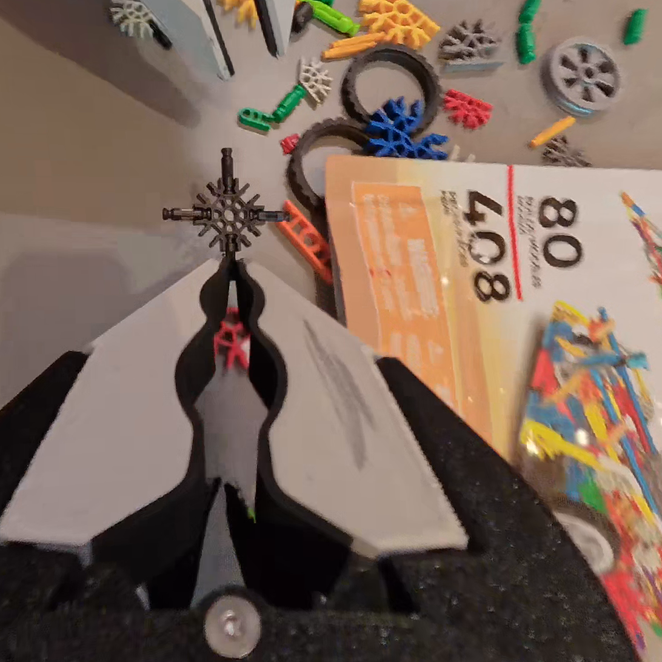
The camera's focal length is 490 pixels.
I'd like the distance from the camera to the surface at (559, 325).
(a) 8.9 inches
(b) 19.1 inches
-> (a) 8.9 inches
how far behind the grey table at (83, 173), depth-wise, is the blue connector at (401, 130)?
(a) 2.8 inches
(b) 0.7 inches
(c) 1.4 inches
(d) 5.8 inches
-> (c) 1.4 inches
Is the grey wheel at (583, 76) further back in the scene than the surface at (541, 401)?
(a) No
(b) Yes
-> (b) Yes
